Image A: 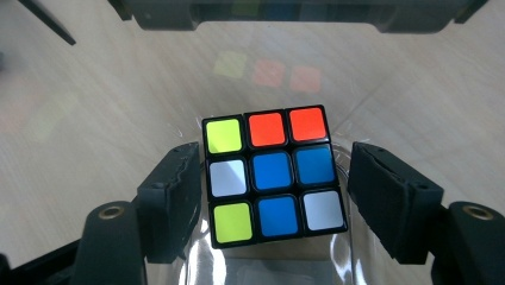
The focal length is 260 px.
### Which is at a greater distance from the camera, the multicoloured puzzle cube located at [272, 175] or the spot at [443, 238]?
multicoloured puzzle cube located at [272, 175]

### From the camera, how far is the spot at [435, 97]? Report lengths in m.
0.180

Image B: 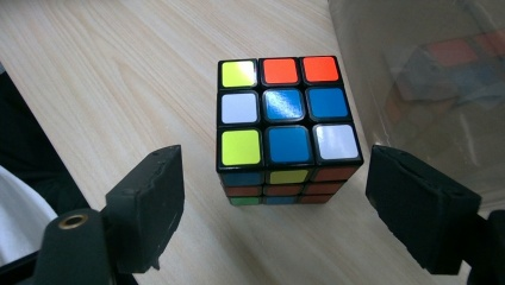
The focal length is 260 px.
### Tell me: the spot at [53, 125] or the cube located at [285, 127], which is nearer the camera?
cube located at [285, 127]

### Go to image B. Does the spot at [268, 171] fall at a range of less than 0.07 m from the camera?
No

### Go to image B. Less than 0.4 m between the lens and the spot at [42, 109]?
Yes

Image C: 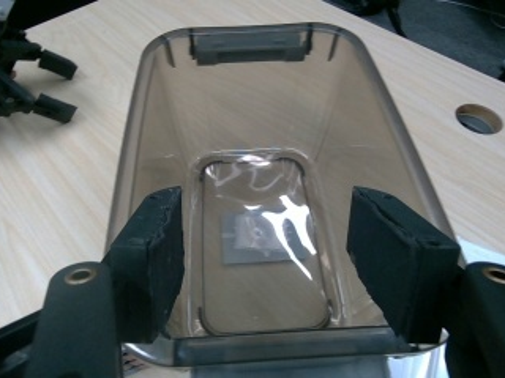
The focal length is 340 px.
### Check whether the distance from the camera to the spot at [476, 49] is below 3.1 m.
Yes

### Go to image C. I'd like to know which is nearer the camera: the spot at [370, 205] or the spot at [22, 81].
spot at [370, 205]

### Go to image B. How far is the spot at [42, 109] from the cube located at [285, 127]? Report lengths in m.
0.180

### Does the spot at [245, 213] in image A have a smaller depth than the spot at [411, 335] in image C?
No

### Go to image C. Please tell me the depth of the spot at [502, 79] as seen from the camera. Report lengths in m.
1.072

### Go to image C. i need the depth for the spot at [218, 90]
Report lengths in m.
0.306

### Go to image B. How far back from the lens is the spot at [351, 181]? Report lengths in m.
0.152

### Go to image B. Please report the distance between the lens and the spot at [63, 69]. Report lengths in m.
0.199

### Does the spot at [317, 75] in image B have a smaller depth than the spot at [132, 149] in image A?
Yes

